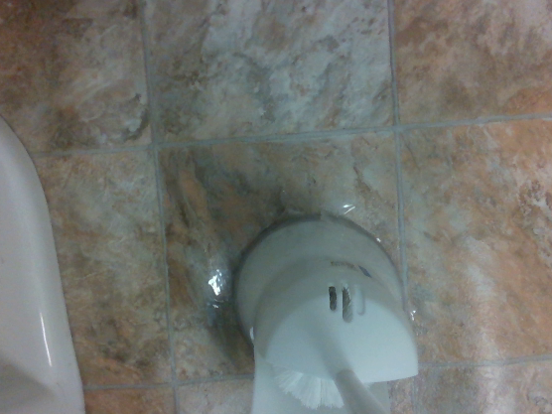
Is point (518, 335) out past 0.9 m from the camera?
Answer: no
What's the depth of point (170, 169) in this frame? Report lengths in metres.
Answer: 0.471 m
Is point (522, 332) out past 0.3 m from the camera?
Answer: yes
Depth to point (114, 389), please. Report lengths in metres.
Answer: 0.492 m
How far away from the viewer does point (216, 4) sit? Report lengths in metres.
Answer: 0.457 m
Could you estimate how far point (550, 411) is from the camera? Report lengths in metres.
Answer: 0.498 m
